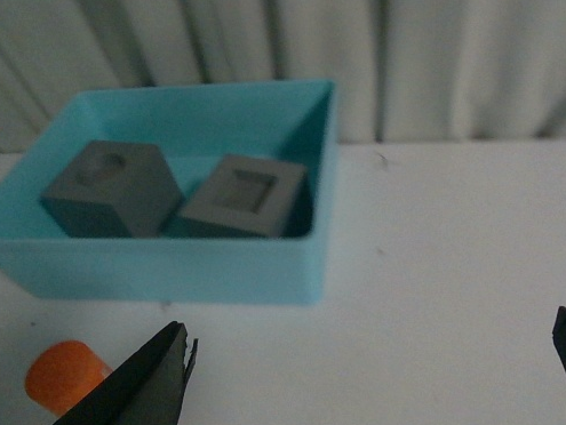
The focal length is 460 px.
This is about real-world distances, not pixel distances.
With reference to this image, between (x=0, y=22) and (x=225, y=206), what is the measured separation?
1.094 ft

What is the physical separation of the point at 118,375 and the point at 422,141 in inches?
20.91

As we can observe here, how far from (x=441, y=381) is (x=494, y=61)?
0.33 meters

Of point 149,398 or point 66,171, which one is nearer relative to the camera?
point 149,398

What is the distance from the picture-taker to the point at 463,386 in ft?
1.14

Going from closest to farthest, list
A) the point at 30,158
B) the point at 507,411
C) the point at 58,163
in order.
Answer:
the point at 507,411, the point at 30,158, the point at 58,163

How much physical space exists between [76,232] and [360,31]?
14.27 inches

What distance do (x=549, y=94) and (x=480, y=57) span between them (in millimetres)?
104

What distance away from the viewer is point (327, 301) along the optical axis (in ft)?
1.39

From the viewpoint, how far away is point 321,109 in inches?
20.30

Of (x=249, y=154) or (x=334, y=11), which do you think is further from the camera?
(x=249, y=154)

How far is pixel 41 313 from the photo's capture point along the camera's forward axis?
1.533 feet

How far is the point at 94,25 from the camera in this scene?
1.720ft

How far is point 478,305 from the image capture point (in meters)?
0.39

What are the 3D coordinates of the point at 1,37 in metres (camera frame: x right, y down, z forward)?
(-0.310, -0.194, 0.528)

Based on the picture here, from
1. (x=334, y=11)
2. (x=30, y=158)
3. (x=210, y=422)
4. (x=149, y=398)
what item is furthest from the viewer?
(x=30, y=158)

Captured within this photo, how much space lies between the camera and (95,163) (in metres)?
0.49

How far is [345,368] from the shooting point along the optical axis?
0.38 m

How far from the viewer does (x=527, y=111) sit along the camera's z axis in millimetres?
514

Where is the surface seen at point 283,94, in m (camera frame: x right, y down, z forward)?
(0.001, -0.131, 0.509)

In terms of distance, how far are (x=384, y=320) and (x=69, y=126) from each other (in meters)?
0.41

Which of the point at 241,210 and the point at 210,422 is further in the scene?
the point at 241,210

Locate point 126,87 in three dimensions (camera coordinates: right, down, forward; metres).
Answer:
(-0.192, -0.154, 0.577)
